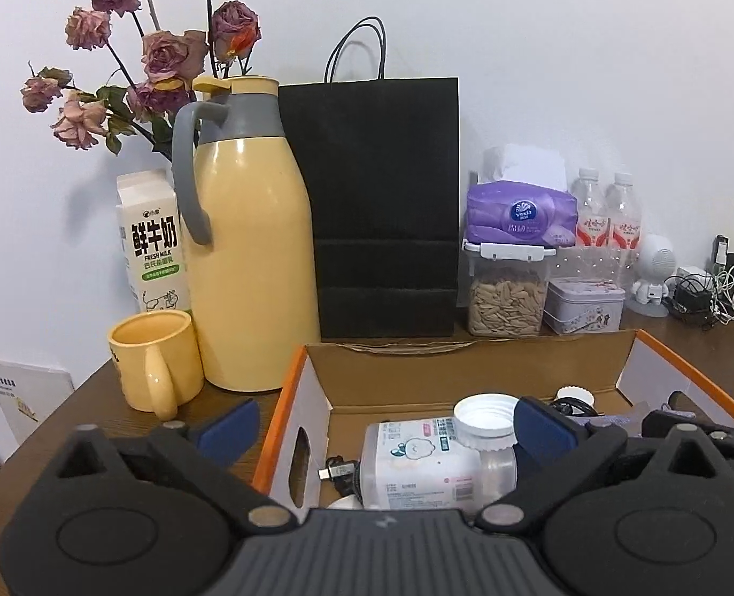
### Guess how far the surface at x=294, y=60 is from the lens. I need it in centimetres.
51.2 cm

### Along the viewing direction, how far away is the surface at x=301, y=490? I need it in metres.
0.226 m

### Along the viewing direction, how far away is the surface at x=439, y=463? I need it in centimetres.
19.1 cm

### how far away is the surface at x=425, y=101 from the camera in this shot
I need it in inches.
16.6 in

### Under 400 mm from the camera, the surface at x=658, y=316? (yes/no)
no

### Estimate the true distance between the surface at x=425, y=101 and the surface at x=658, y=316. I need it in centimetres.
50.5 cm

